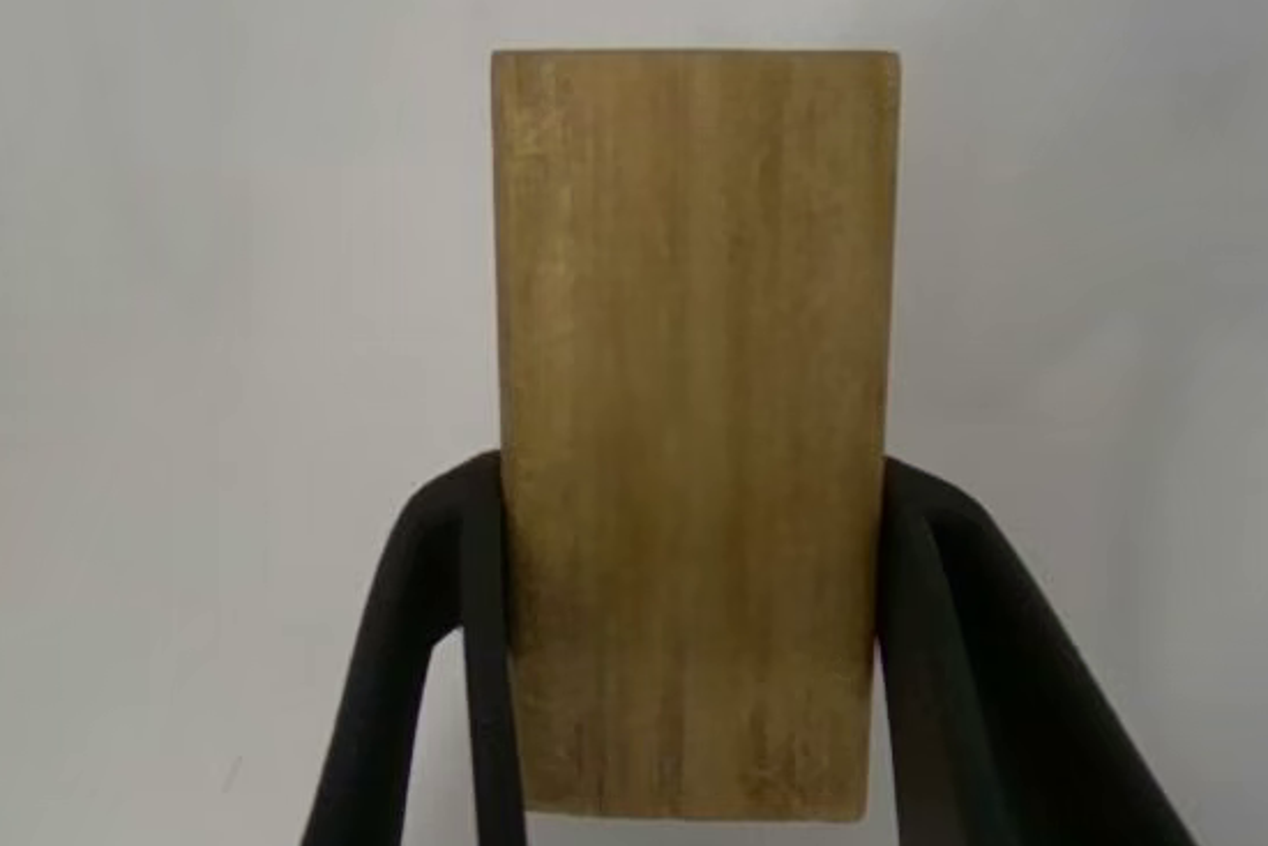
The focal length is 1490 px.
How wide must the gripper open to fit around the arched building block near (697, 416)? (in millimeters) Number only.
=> 28
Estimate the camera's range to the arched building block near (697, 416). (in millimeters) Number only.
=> 109
